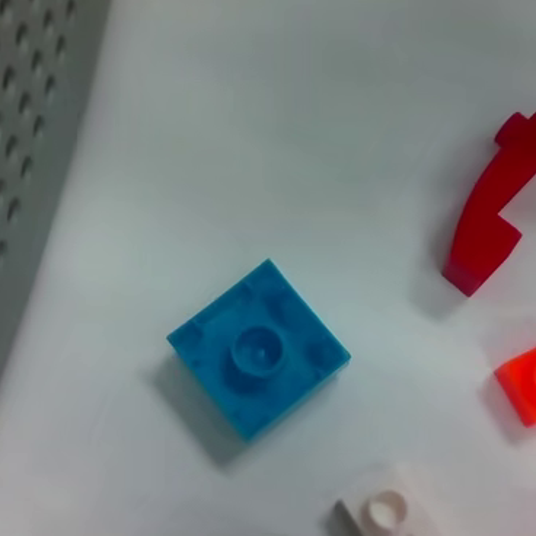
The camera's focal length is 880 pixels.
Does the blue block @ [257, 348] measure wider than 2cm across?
yes
